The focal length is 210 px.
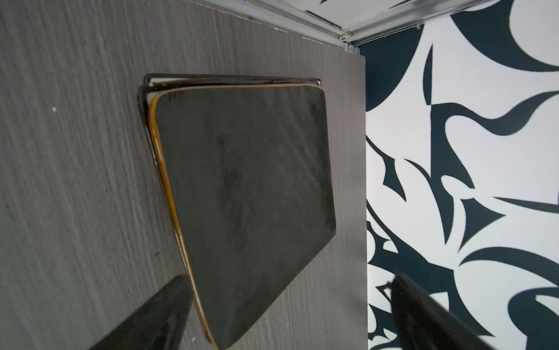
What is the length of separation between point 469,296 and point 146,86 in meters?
0.646

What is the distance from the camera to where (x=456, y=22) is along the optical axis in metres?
0.344

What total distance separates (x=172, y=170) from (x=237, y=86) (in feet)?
0.273

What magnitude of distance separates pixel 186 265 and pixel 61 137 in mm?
112

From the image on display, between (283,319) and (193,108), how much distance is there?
299mm

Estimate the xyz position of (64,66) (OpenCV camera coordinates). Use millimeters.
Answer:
(-135, -64, 136)

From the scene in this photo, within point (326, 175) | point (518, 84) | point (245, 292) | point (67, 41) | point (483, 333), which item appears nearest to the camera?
point (67, 41)

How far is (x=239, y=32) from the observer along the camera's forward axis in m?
0.216

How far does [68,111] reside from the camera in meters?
0.139

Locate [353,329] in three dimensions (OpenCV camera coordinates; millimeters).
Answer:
(180, 347, 508)

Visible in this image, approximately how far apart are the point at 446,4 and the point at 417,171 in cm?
28.5

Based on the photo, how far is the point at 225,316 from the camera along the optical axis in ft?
0.611

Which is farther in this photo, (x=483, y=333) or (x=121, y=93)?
(x=483, y=333)

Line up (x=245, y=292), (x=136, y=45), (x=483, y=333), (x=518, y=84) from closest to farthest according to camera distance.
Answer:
(x=136, y=45), (x=245, y=292), (x=518, y=84), (x=483, y=333)

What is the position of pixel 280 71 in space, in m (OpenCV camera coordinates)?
(0.002, -0.123, 0.262)

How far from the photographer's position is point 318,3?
1.124 ft

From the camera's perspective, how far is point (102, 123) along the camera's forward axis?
151 mm

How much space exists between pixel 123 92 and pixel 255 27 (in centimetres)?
14.8

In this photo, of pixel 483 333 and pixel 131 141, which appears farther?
pixel 483 333

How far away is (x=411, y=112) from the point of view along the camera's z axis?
0.423 meters

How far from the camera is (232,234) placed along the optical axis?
18.8cm

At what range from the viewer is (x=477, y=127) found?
360mm

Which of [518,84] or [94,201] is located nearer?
[94,201]
